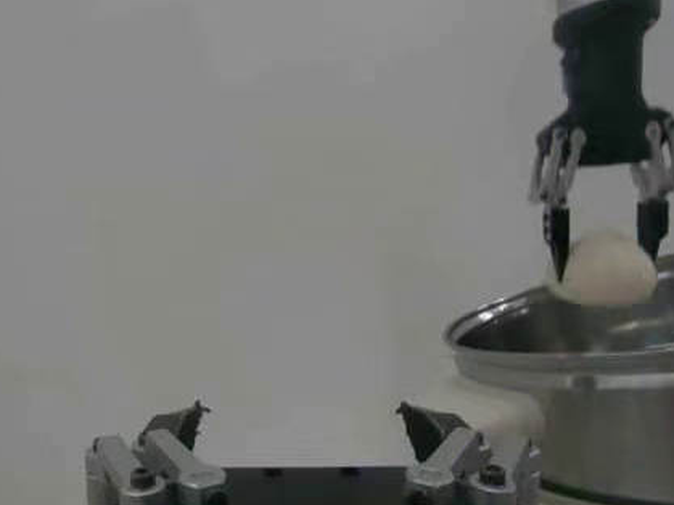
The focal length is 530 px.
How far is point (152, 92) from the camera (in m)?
0.62
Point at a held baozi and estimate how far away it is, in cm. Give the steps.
Location: (607, 269)
Edges: (606, 227), (606, 304)
Span in pixels = 304 − 227 = 77 px
Actual span ≈ 5.8 cm
Distance from the camera = focal length × actual span ÷ span in pixels = 530 × 5.8 ÷ 77 = 39.9 cm
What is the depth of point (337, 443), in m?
0.68
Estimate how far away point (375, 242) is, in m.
0.66
